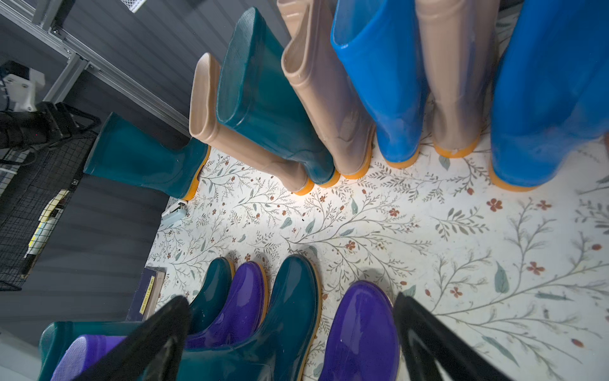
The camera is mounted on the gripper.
Prompt: Please check if the fingers are aligned to the bright blue rain boot located at 375,28 within 2 in.
a) Yes
b) No
Response: b

Prompt: Which way to the beige boot located at 314,70 from the tool tip, left or right?
a) right
b) left
Response: a

Prompt: depth of the beige boot located at 314,70
a) 4.1 in
b) 8.1 in
c) 2.1 in
d) 16.1 in
Response: b

Prompt: Determine the vertical component, in the gripper camera image, of the beige boot located at 314,70's offset from the gripper's pointing line.
a) down: 3.5 in
b) up: 3.5 in
Response: b

